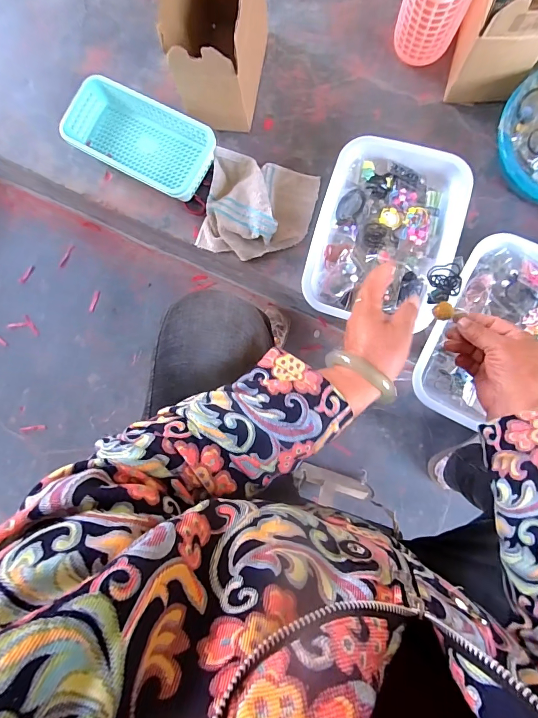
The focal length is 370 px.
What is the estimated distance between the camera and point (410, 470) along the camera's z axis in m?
0.80

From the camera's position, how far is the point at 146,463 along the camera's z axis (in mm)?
278

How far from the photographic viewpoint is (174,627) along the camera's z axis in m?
0.18

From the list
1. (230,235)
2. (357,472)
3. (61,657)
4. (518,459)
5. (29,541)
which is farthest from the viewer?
(357,472)

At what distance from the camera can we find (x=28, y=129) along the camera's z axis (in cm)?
71.4

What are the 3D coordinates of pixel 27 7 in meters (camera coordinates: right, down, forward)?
(-0.466, -0.677, 0.706)

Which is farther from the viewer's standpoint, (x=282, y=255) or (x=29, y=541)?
(x=282, y=255)

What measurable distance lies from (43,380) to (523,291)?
1001 mm

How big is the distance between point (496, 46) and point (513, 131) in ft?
0.39

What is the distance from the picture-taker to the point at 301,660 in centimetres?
14.3

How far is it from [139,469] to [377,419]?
63.4 centimetres

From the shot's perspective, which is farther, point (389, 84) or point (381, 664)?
point (389, 84)

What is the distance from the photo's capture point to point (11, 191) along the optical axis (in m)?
0.89

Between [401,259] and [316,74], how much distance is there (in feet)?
1.27

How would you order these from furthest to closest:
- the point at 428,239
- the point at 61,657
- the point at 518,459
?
the point at 428,239 > the point at 518,459 > the point at 61,657

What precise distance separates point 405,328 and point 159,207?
1.711 ft

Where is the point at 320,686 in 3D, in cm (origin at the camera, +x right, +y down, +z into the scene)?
(1.9, 12.2, 13.6)

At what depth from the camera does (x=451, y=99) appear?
0.63m

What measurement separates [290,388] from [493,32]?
59.0 centimetres

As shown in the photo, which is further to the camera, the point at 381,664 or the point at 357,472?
the point at 357,472

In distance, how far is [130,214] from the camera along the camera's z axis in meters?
0.67

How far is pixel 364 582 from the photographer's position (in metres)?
0.22

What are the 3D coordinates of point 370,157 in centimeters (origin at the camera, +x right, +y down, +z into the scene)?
(16.9, -33.4, 60.6)
